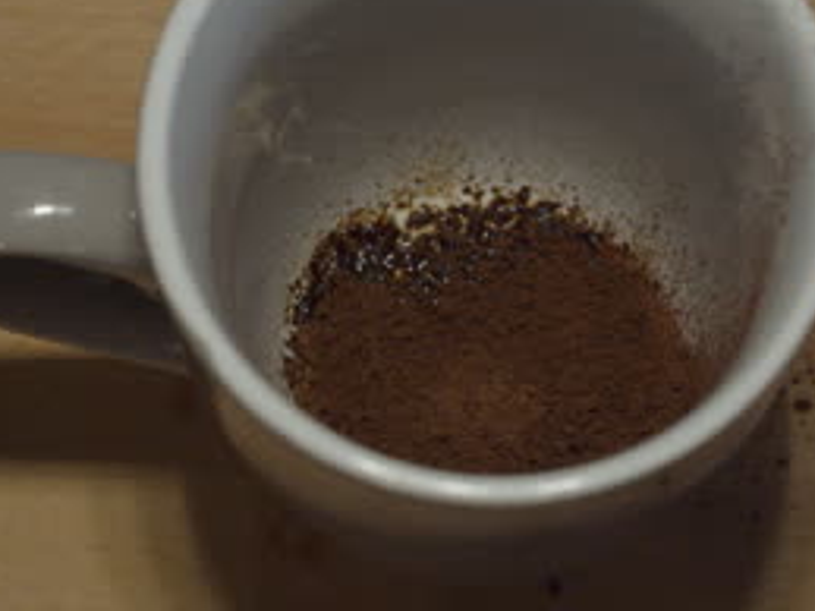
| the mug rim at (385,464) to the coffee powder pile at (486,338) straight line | 61 mm |
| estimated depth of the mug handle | 286 mm |
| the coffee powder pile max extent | 57 mm |
